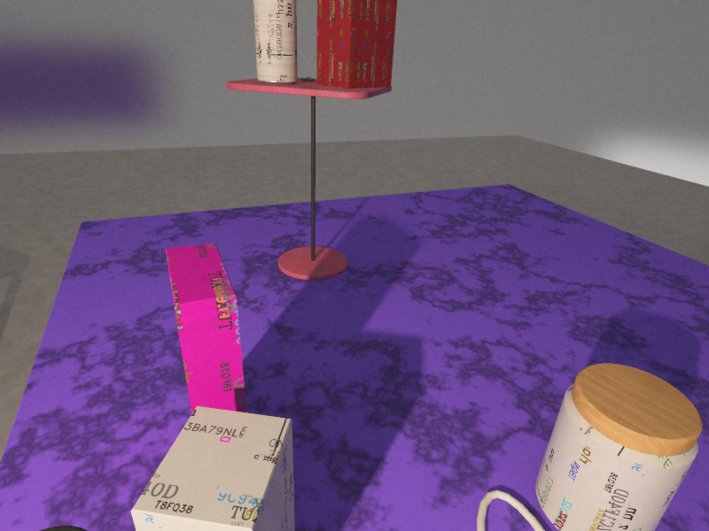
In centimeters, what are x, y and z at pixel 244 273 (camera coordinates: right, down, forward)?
(-18.0, 1.2, 71.8)

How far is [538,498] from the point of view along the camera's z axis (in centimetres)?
36.8

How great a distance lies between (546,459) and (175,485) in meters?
0.284

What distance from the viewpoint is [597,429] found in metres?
0.302

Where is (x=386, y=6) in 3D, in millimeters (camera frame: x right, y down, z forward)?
(42, -340, 579)

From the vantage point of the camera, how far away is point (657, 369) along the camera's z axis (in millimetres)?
540

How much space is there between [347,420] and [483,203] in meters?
0.796

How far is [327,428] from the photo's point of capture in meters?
0.434

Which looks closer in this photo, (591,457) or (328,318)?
(591,457)

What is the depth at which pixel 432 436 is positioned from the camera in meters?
0.431

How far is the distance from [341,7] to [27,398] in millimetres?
566

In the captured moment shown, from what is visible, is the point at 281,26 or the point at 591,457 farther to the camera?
the point at 281,26

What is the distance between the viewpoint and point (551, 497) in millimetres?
348

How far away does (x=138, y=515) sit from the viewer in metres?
0.221

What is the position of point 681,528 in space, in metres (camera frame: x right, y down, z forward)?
(0.265, 0.214, 0.357)

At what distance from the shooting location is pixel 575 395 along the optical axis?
324mm

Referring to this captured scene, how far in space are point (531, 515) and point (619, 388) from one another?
12.7cm

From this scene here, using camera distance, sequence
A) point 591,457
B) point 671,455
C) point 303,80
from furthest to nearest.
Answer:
point 303,80
point 591,457
point 671,455

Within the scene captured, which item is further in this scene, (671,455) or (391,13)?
(391,13)

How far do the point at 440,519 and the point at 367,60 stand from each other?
53.2 cm

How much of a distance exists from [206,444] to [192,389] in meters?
0.061

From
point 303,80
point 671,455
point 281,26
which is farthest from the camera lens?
point 303,80

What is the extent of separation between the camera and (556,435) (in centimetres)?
34.3
